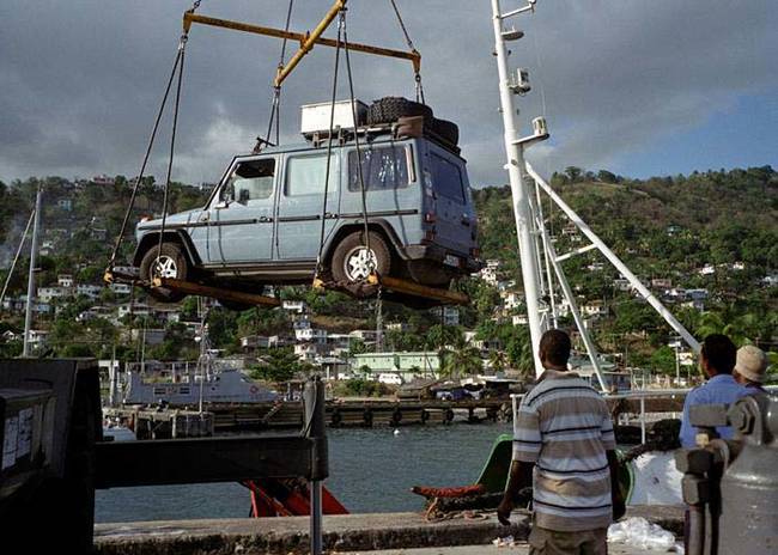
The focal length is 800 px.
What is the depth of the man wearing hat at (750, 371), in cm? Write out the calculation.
Endpoints: (751, 344), (751, 391)
True size ~ 22.4 cm
Apparent size = 391 - 344 = 47 px
Distance = focal length * true size / apparent size = 800 * 22.4 / 47 = 381.3 cm
